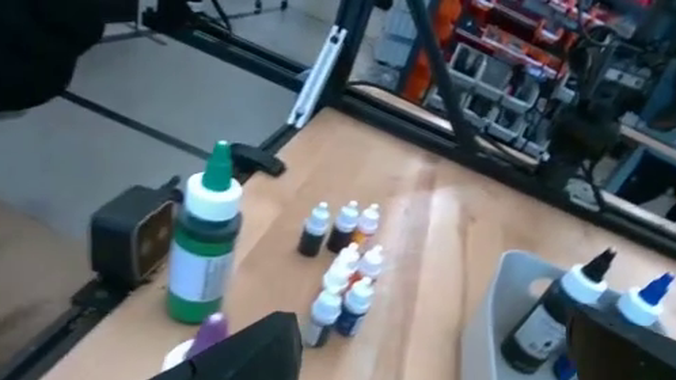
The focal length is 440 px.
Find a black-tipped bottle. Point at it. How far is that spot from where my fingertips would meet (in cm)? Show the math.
Where the fingertips would meet: pixel (437, 324), depth ≈ 10.9 cm
Black-tipped bottle: pixel (532, 341), depth ≈ 33.2 cm
Forward = object depth - fingertip depth = 33.2 - 10.9 = 22.3 cm
Right of the fingertips ≈ 9.3 cm
Down from the fingertips ≈ 5.1 cm
Distance = √(forward² + right² + down²) = √(22.3² + 9.3² + 5.1²) = 24.7 cm
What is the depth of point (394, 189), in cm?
52.0
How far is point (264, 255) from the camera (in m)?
0.349
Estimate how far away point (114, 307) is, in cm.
26.4
